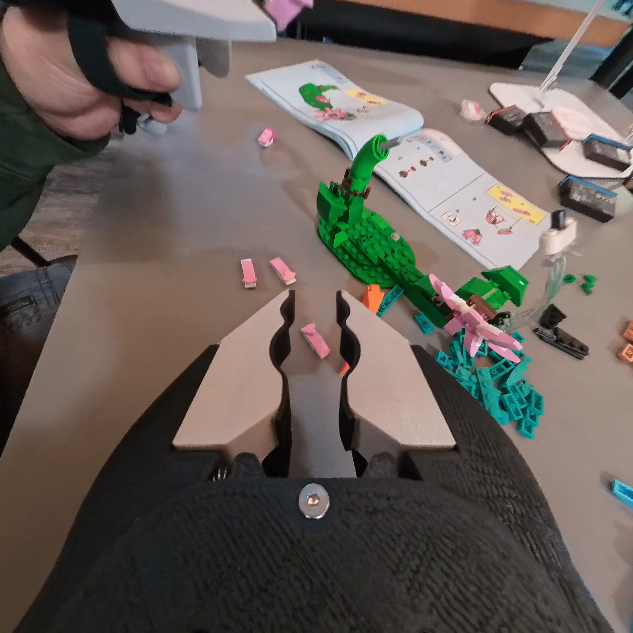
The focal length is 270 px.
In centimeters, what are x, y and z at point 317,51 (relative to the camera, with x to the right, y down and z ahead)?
(0.2, -39.8, 39.9)

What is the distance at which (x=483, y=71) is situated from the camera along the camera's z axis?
45.1 centimetres

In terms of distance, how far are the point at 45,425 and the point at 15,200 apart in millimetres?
197

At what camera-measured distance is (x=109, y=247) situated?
19.5 centimetres

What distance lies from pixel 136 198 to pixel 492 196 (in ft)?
1.134

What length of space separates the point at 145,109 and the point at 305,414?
225mm

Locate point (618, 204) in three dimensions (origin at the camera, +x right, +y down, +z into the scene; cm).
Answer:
(35.8, -13.3, 31.5)

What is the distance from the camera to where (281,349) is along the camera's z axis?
104mm

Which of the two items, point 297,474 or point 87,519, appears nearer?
point 87,519

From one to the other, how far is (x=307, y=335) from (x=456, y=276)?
0.143 metres

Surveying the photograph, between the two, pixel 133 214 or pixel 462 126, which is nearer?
pixel 133 214

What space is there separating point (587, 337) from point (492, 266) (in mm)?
91

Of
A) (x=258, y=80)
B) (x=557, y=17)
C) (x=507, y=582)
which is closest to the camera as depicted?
(x=507, y=582)

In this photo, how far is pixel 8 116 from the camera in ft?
0.525

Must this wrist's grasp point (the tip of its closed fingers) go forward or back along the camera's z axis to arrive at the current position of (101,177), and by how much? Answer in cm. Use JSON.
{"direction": "forward", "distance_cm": 101.0}

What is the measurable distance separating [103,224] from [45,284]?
13.1cm

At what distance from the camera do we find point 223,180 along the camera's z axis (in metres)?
0.244

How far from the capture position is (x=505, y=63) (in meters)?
0.513

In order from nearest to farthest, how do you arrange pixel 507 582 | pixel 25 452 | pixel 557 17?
pixel 507 582 < pixel 25 452 < pixel 557 17

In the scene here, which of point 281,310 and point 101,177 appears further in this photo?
point 101,177

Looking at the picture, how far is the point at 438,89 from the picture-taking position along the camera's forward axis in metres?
0.394

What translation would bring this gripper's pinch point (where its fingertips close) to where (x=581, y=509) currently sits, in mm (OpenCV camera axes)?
(155, 126, 2)

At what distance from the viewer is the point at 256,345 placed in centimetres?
9.5

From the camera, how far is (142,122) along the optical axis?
25.0cm

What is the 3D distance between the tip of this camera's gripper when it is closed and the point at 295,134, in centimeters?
23.4

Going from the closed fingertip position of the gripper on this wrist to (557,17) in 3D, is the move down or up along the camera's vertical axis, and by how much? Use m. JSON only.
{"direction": "up", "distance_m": 0.463}

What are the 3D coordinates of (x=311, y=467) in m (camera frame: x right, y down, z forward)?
(-0.003, 0.084, 0.147)
